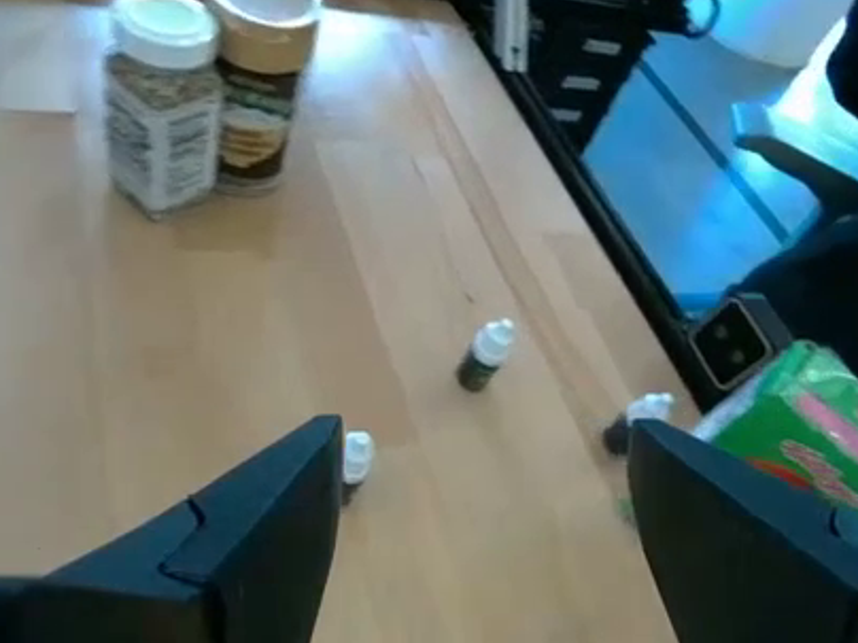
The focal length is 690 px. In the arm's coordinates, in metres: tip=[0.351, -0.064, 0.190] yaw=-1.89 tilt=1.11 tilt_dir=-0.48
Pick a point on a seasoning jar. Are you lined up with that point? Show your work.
Seasoning jar: at (166, 90)
Going straight down, the gripper lands: below the picture
Gap right in the picture ≈ -0.102 m
Gap up in the picture ≈ 0.234 m
Picture right, in the arm's axes = (cos(yaw), sin(yaw)) = (cos(-1.89), sin(-1.89)) = (-0.314, -0.949)
Picture up, in the arm's axes = (-sin(yaw), cos(yaw)) = (0.949, -0.314)
Move = gap right · picture right + gap up · picture up = -0.102 · (-0.314, -0.949) + 0.234 · (0.949, -0.314) = (0.254, 0.023) m
Goal = tip + move = (0.351, -0.064) + (0.254, 0.023) = (0.605, -0.041) m
Length of the move = √(0.254² + 0.023²) = 0.255 m
Lined up (within 0.02 m)? 0.255 ≥ 0.02, so no
